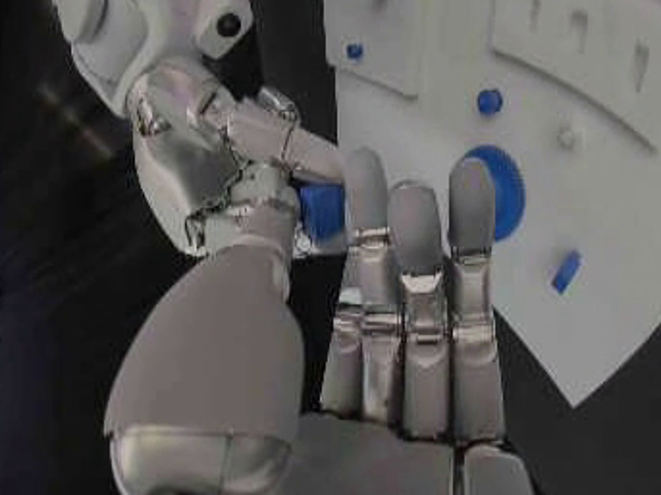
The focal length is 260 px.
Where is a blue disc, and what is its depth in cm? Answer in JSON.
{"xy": [500, 189], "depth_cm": 15.4}
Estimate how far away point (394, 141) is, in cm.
26.0
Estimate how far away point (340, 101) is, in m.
0.322
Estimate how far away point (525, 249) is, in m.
0.160
